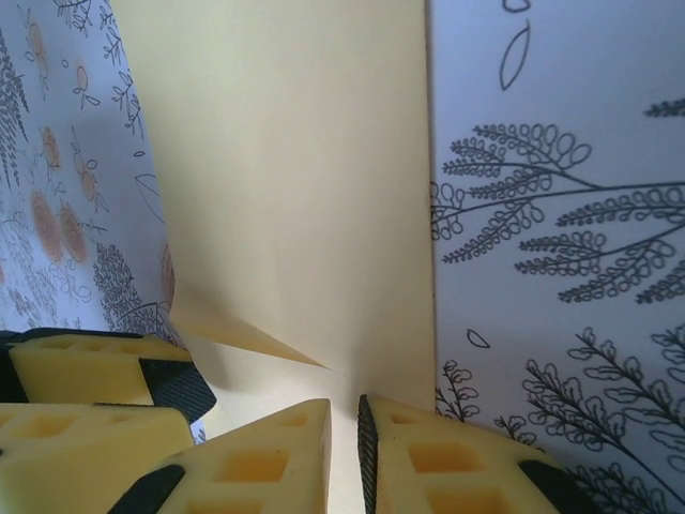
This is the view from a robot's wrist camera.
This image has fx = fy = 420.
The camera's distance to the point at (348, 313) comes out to 8.9 cm.
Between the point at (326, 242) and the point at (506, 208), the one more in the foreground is the point at (506, 208).
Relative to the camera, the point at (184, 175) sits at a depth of 11.7 cm.
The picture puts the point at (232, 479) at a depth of 6.4 cm.
